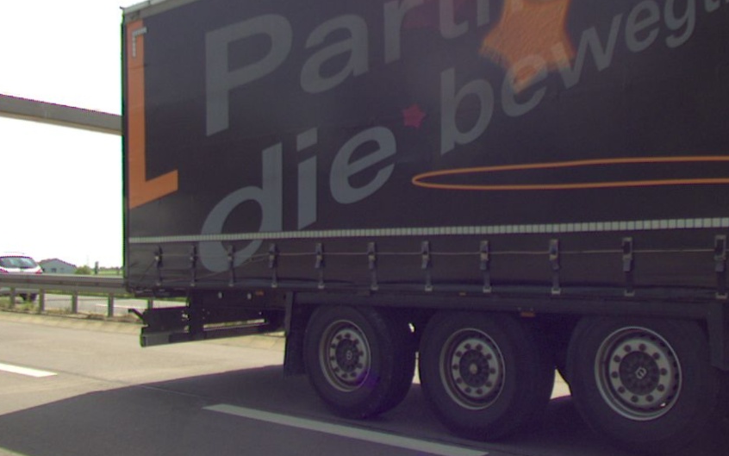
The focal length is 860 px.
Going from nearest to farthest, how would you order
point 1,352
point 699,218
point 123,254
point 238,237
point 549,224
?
point 699,218
point 549,224
point 238,237
point 123,254
point 1,352

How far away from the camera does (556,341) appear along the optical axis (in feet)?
19.4

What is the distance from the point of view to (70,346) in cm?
1303

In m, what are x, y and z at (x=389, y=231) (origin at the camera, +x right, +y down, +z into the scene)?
(0.19, 0.03, 6.73)

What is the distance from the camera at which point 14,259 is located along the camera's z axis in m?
24.7

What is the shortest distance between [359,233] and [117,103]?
3.61 meters

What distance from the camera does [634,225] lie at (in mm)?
5364

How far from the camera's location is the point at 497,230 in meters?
6.05

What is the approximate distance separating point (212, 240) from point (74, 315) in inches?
412

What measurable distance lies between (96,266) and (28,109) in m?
6.98

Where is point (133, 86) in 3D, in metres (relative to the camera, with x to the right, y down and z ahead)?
(-2.44, -1.45, 9.18)

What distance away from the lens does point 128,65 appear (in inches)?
364

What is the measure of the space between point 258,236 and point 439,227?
2075 mm

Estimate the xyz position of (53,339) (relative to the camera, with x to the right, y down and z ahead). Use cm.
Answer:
(-514, 179, 1435)

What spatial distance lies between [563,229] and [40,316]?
14.0 m

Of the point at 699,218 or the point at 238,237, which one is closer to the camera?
the point at 699,218

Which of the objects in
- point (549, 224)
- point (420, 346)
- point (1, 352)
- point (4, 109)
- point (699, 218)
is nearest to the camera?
point (699, 218)

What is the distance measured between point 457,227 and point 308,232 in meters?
1.57

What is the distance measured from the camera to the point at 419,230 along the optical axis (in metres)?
6.52

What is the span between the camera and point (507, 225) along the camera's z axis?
5.97 metres

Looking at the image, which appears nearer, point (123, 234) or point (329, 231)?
point (329, 231)

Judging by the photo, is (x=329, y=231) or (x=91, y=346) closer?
(x=329, y=231)

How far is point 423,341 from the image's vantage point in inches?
270
